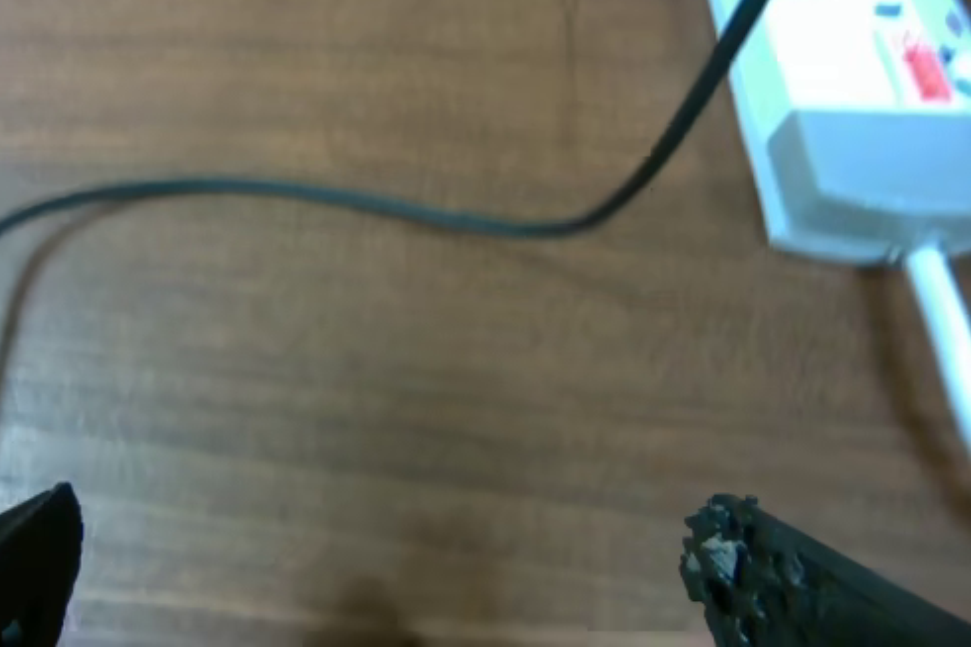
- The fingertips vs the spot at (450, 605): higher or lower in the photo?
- Higher.
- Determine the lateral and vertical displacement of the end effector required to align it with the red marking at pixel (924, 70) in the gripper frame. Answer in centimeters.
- 14.2 cm to the right / 5.4 cm up.
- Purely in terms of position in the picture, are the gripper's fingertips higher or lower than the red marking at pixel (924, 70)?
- Lower.
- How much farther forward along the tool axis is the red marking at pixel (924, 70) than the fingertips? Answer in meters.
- Around 0.108 m.
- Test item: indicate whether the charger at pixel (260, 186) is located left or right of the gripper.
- Left.
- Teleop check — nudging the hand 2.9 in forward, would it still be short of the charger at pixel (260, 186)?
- Yes.
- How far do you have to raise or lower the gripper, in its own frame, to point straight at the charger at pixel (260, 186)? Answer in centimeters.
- 2.1 cm up.
